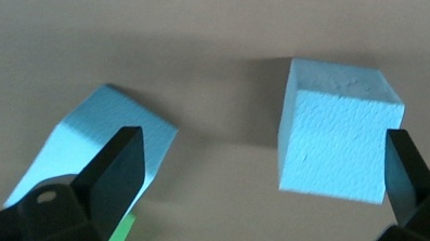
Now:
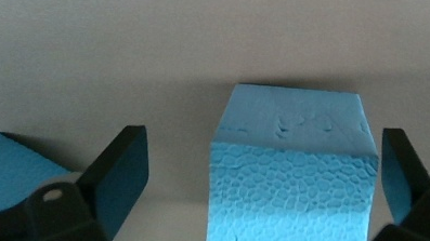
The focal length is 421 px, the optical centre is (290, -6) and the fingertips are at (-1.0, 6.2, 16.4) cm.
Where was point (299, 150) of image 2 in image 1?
[354, 98]
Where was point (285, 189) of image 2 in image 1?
[343, 123]
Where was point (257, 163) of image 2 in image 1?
[327, 105]
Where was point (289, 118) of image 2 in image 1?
[339, 80]
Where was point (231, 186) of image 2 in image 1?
[308, 119]
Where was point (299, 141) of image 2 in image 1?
[352, 93]
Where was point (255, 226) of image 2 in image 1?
[320, 146]
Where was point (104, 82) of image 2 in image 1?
[193, 50]
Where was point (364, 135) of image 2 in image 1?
[391, 94]
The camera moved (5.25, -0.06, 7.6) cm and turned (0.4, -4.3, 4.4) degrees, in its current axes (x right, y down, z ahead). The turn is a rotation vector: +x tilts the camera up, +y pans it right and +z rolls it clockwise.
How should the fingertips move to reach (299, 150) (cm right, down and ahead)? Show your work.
In image 1: (354, 98)
Lens distortion: small
Corrected for the turn = (354, 98) rotated by (-0.4, 4.3, -4.4) degrees = (395, 96)
Shift in x = 395 - 299 = 96 px
Pixels from centre = 395 - 290 = 105 px
Depth = (focal length * move right - pixels from centre * move ahead) / shift = (421 * 5.25 - 105 * 7.6) / 96 = (2210.25 - 798) / 96 = 1412.25 / 96 = 14.7 cm
Right of the camera = (x - centre x) * depth / focal length = (299 - 290) * 14.7 / 421 = 0.3 cm
Down from the camera = (y - centre y) * depth / focal length = (150 - (-6)) * 14.7 / 421 = 5.4 cm
Offset = (right, down, depth) - fingertips = (0.3, 5.4, 14.7) - (-1.0, 6.2, 16.4) = (1.3, -0.8, -1.7) cm
Between the fingers? yes
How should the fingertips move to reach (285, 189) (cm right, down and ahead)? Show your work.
In image 1: (343, 123)
Lens distortion: small
Corrected for the turn = (343, 123) rotated by (-0.4, 4.3, -4.4) degrees = (386, 122)
Shift in x = 386 - 285 = 101 px
Pixels from centre = 386 - 290 = 96 px
Depth = (focal length * move right - pixels from centre * move ahead) / shift = (421 * 5.25 - 96 * 7.6) / 101 = (2210.25 - 729.6) / 101 = 1480.65 / 101 = 14.7 cm
Right of the camera = (x - centre x) * depth / focal length = (285 - 290) * 14.7 / 421 = -0.2 cm
Down from the camera = (y - centre y) * depth / focal length = (189 - (-6)) * 14.7 / 421 = 6.8 cm
Offset = (right, down, depth) - fingertips = (-0.2, 6.8, 14.7) - (-1.0, 6.2, 16.4) = (0.8, 0.6, -1.7) cm
Between the fingers? yes
